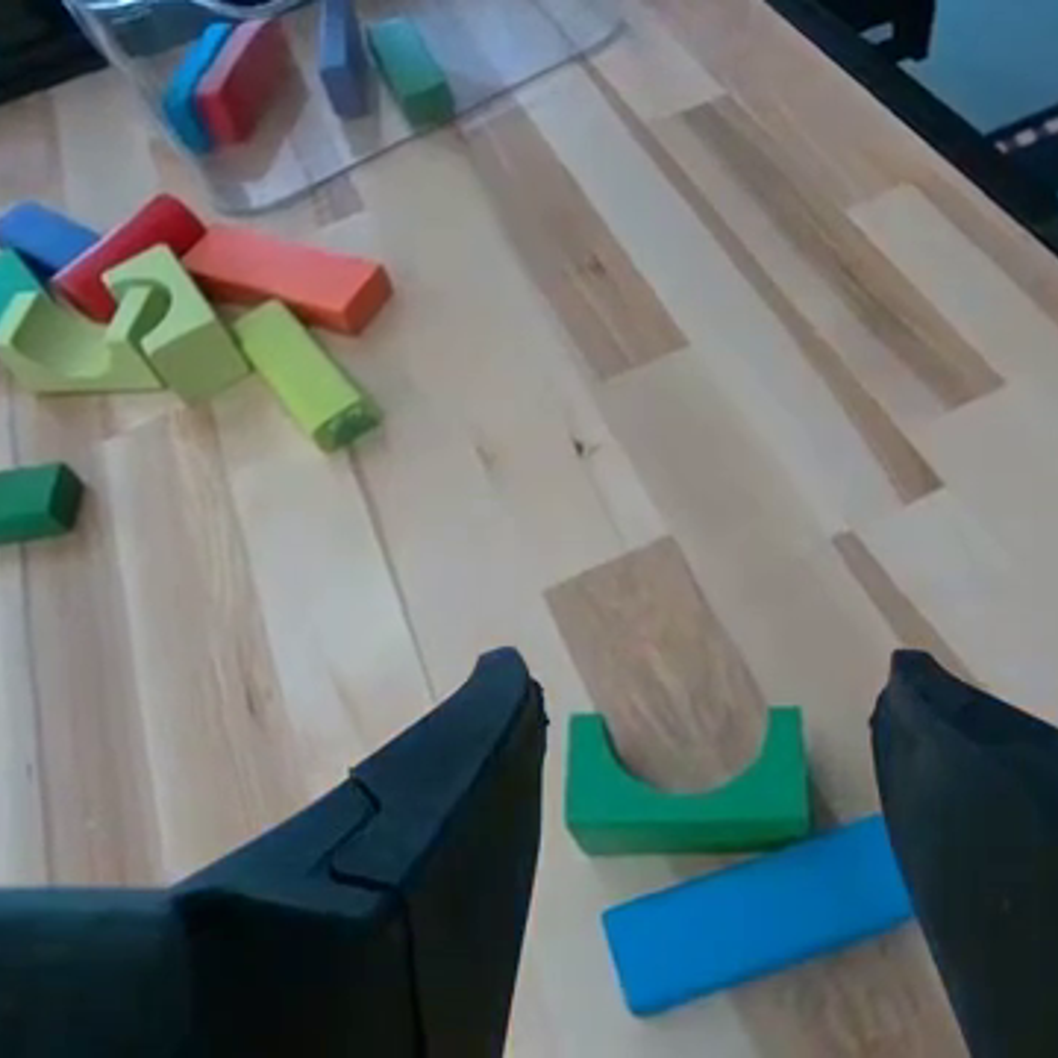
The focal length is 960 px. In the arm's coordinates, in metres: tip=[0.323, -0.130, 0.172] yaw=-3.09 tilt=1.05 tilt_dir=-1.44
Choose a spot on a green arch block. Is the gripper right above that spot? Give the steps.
Green arch block: pixel (624, 818)
Where the gripper would land: (757, 1033)
Offset right in the image ≈ -0.027 m
Offset up in the image ≈ 0.041 m
Image right, in the arm's axes = (cos(yaw), sin(yaw)) = (cos(-3.09), sin(-3.09)) = (-0.999, -0.052)
Image up, in the arm's axes = (-sin(yaw), cos(yaw)) = (0.052, -0.999)
Move = offset right × image right + offset up × image up = -0.027 × (-0.999, -0.052) + 0.041 × (0.052, -0.999) = (0.029, -0.040) m
New position = tip + move = (0.323, -0.130) + (0.029, -0.040) = (0.352, -0.170) m
Distance to move = √(0.029² + (-0.040)²) = 0.049 m
Lined up (within 0.02 m)? 0.049 ≥ 0.02, so no
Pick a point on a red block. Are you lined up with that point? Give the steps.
Red block: pixel (160, 224)
Where the gripper would land: (757, 1033)
Offset right in the image ≈ -0.218 m
Offset up in the image ≈ 0.303 m
Image right, in the arm's axes = (cos(yaw), sin(yaw)) = (cos(-3.09), sin(-3.09)) = (-0.999, -0.052)
Image up, in the arm's axes = (-sin(yaw), cos(yaw)) = (0.052, -0.999)
Move = offset right × image right + offset up × image up = -0.218 × (-0.999, -0.052) + 0.303 × (0.052, -0.999) = (0.234, -0.291) m
New position = tip + move = (0.323, -0.130) + (0.234, -0.291) = (0.557, -0.421) m
Distance to move = √(0.234² + (-0.291)²) = 0.373 m
Lined up (within 0.02 m)? 0.373 ≥ 0.02, so no
